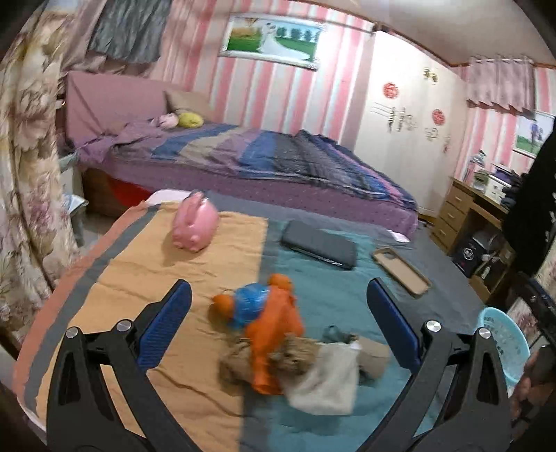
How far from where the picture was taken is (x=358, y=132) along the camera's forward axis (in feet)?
6.762

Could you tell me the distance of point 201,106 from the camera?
7.388 feet

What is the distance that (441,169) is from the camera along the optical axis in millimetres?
2109

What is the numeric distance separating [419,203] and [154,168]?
281.0cm

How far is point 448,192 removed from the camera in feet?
5.835

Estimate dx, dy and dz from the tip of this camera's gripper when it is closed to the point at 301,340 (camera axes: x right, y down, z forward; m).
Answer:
(0.022, 0.073, 0.043)

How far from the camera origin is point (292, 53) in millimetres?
2121

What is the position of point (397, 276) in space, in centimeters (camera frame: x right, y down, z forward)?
(23.1, 10.7, 35.9)

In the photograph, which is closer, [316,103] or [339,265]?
[339,265]

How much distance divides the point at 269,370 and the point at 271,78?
2.897m

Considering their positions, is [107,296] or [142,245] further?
[142,245]

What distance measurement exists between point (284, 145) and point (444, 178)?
2.259 m

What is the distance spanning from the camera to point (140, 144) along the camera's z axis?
0.940 metres

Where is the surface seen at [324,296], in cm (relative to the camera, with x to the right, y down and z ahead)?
(7.2, 11.4, 30.8)

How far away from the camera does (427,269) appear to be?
40.1 centimetres

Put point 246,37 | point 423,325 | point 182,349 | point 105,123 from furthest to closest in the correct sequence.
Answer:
point 246,37
point 105,123
point 182,349
point 423,325

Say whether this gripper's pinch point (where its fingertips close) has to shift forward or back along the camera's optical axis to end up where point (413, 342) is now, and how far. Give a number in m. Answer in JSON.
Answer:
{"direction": "back", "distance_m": 0.073}

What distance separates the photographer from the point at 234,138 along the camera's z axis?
51.22 inches

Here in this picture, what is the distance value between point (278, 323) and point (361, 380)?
12.4 centimetres

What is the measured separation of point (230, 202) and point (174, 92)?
2.314 meters

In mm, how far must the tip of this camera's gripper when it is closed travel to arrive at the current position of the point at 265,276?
200

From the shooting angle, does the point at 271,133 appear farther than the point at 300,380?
Yes

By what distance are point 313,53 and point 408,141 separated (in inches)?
63.28

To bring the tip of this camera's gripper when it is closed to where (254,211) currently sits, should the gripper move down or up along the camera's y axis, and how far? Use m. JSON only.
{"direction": "up", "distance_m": 0.056}

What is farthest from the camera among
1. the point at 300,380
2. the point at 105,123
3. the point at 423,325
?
the point at 105,123

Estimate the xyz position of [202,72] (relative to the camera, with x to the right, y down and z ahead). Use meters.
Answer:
(-1.007, -1.991, 2.239)

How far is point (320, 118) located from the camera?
2527mm
